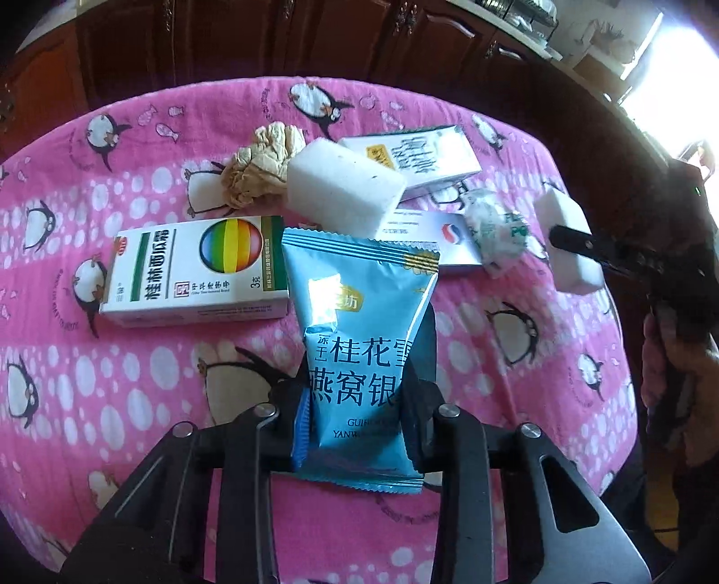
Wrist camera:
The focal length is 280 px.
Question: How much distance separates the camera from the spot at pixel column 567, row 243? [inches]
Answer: 6.5 in

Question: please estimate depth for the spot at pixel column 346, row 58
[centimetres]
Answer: 76.2 cm

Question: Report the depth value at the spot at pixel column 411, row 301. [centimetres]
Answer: 11.2 cm

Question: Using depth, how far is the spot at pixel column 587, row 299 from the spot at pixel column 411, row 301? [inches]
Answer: 10.5 in

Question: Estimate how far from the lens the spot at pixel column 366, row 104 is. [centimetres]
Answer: 20.3 cm

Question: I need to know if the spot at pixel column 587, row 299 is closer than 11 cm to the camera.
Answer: No

